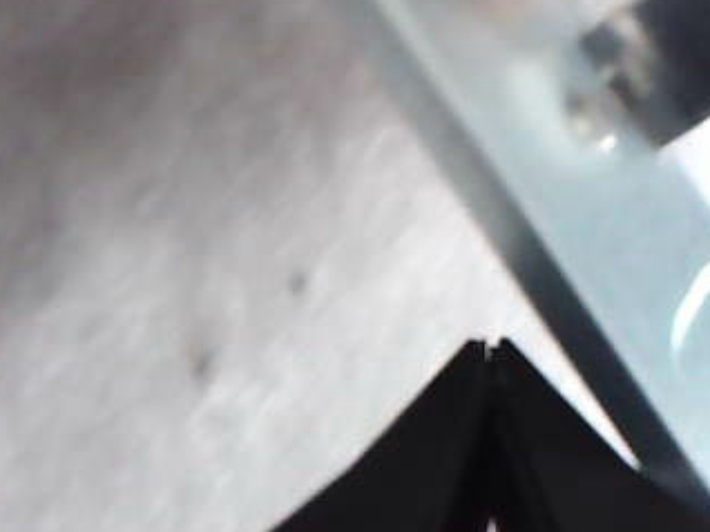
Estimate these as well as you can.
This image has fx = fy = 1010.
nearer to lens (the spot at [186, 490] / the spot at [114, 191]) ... the spot at [114, 191]
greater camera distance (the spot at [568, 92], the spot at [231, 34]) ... the spot at [231, 34]
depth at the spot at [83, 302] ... 14.7 centimeters
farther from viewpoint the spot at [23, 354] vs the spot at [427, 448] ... the spot at [23, 354]
